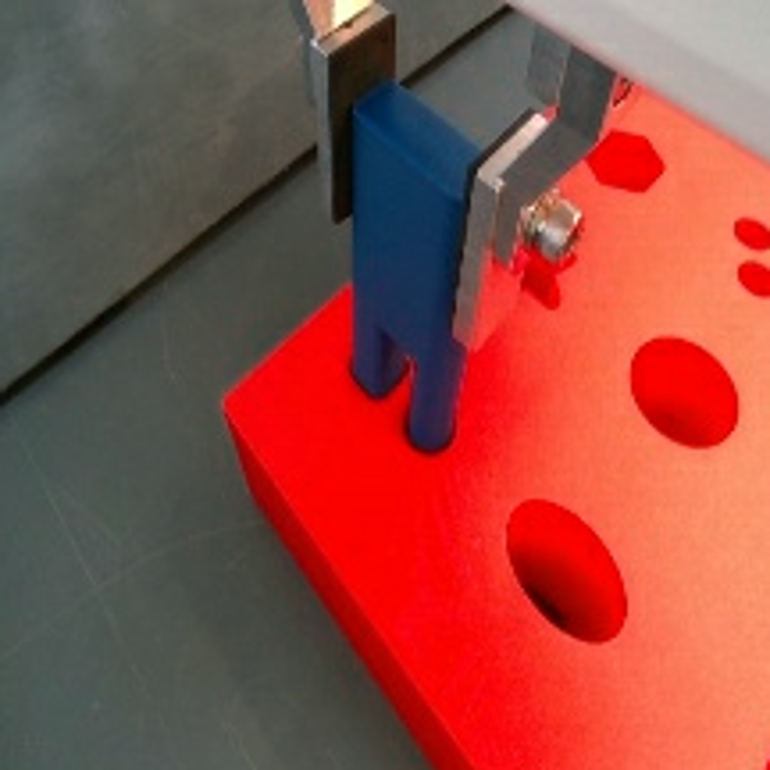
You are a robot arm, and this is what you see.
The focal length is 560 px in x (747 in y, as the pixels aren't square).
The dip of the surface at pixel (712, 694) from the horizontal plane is 0°.
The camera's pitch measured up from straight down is 36°.
